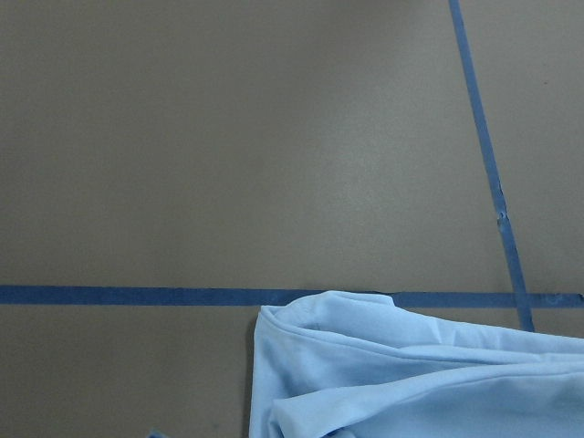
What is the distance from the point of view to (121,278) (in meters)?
0.233

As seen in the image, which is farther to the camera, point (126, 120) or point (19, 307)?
point (126, 120)

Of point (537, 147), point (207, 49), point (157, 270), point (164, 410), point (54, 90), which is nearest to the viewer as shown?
point (164, 410)

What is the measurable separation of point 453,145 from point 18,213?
11.30 inches

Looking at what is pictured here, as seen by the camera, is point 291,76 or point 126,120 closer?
point 126,120

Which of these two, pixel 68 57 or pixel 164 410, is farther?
pixel 68 57

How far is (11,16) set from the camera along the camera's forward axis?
27.9cm

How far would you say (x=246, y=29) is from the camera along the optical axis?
313 millimetres

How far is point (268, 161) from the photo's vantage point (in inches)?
10.91

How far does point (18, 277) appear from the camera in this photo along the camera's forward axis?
8.79 inches

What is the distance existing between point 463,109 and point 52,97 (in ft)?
0.950

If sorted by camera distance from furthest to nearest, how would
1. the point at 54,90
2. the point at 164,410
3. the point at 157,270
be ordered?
the point at 54,90 > the point at 157,270 > the point at 164,410

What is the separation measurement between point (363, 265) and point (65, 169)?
188 mm

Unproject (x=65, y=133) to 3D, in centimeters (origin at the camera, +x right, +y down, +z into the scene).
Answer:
(-13.8, -5.3, 25.7)

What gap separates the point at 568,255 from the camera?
0.988 ft

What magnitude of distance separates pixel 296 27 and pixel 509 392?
0.286 meters

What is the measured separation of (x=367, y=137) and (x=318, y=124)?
0.119 ft

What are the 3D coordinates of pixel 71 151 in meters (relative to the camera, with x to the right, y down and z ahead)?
(-0.132, -0.042, 0.254)

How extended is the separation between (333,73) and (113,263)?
7.96 inches

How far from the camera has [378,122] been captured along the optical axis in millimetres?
307

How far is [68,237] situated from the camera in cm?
23.5

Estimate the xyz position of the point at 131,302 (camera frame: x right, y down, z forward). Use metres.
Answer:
(-0.087, 0.044, 0.230)

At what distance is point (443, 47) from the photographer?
0.349m
